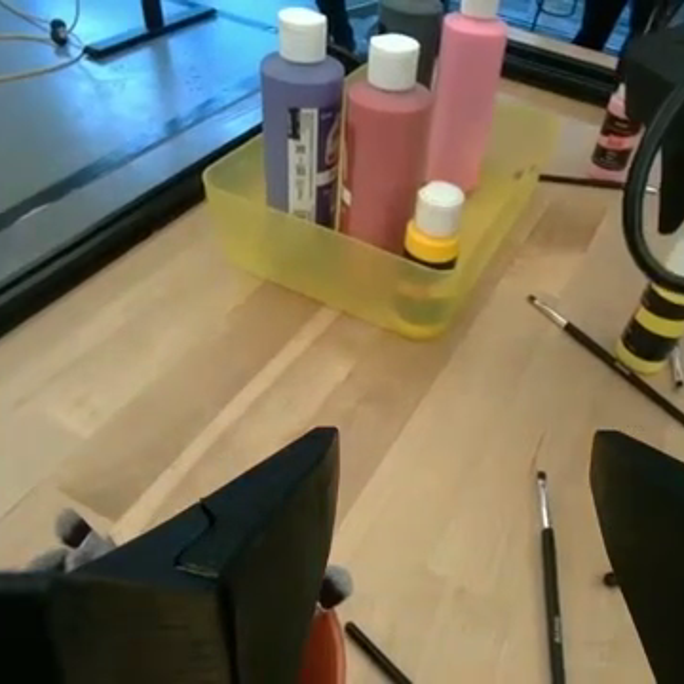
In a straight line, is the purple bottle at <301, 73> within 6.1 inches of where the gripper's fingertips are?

No

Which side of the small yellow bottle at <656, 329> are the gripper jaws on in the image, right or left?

Left

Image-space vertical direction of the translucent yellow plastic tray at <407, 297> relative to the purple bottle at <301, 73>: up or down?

Down

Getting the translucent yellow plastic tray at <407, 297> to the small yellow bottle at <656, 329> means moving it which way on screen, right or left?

Right

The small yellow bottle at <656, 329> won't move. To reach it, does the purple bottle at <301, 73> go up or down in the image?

Down

